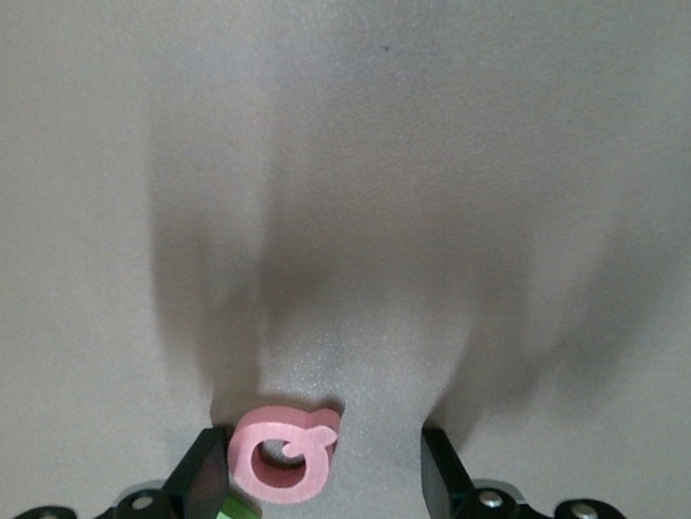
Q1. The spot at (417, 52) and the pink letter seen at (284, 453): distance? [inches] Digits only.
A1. 4.9

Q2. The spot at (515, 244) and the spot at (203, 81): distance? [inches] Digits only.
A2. 3.7

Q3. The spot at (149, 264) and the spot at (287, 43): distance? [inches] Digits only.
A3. 2.9

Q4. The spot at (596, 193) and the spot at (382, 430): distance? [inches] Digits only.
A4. 3.8

